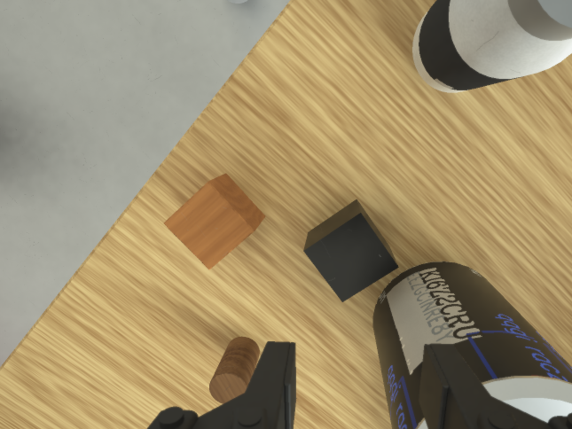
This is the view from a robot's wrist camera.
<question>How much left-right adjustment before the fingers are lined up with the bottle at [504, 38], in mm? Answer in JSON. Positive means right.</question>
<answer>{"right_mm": 42}</answer>
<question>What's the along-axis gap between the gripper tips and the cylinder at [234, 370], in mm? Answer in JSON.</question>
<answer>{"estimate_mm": 84}</answer>
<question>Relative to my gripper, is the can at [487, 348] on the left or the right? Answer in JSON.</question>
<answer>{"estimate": "right"}</answer>
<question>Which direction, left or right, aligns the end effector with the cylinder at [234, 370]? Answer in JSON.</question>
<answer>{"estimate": "left"}</answer>
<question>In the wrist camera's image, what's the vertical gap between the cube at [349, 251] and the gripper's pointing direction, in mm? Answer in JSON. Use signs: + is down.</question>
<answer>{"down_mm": -7}</answer>
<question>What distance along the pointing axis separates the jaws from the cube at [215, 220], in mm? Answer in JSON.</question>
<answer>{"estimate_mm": 86}</answer>
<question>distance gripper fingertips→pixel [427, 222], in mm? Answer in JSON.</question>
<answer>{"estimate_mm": 125}</answer>
